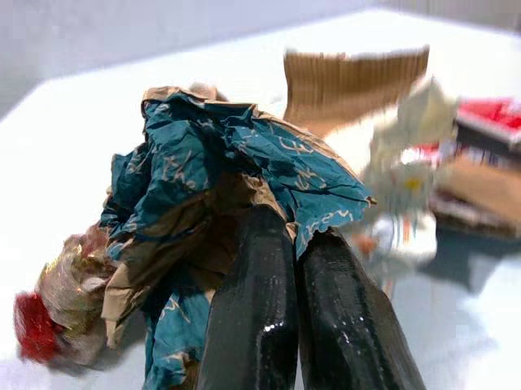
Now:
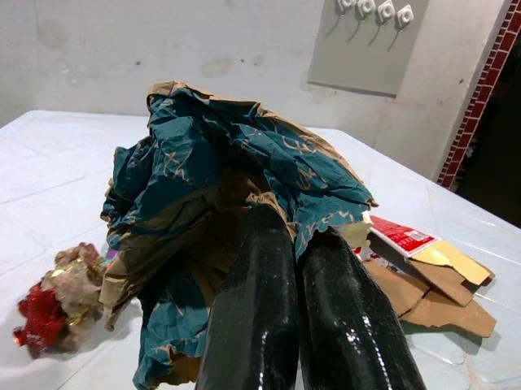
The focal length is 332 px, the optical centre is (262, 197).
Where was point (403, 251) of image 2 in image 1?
[506, 136]
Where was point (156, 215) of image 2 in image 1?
on the gripper
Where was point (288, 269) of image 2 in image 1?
on the gripper
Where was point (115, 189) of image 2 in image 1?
on the gripper
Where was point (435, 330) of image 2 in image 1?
out of view
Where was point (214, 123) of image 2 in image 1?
moved
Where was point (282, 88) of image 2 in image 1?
out of view
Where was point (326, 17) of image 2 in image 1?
out of view
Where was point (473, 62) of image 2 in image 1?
out of view
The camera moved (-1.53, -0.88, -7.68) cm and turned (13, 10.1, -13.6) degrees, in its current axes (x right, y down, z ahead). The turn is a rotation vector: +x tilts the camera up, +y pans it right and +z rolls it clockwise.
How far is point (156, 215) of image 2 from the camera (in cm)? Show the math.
In image 1: it moves with the camera, so can't triangulate
Estimated depth ≈ 10.8 cm
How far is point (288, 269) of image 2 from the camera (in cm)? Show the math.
In image 1: it moves with the camera, so can't triangulate
Estimated depth ≈ 6.7 cm
